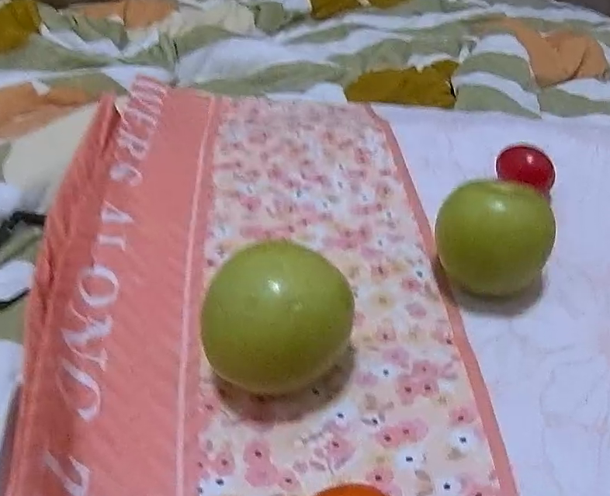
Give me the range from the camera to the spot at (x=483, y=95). The distance between the lens and the spot at (x=483, y=95) is 691 mm.
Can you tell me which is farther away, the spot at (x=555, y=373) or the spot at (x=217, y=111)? Ranking the spot at (x=555, y=373) and the spot at (x=217, y=111) by depth, the farther comes out as the spot at (x=217, y=111).
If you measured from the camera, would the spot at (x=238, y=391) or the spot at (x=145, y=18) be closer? Looking at the spot at (x=238, y=391) and the spot at (x=145, y=18), the camera sits closer to the spot at (x=238, y=391).
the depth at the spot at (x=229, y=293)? The picture puts the spot at (x=229, y=293) at a depth of 192 mm.
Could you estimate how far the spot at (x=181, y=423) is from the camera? The depth at the spot at (x=181, y=423) is 203 mm.
